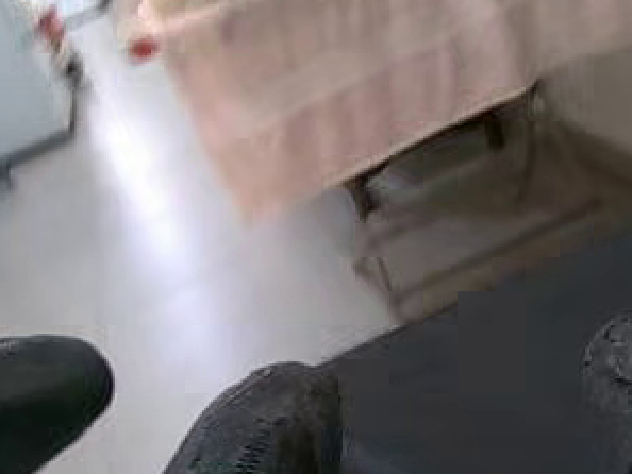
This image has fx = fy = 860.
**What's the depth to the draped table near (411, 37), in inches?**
35.8 inches

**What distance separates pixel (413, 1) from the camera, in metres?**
0.897 metres

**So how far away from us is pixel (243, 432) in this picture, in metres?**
0.087 metres

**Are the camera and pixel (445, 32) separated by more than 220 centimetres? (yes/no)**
no

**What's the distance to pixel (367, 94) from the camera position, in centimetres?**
92.3 centimetres

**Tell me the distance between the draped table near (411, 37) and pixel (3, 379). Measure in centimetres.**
80.1 centimetres

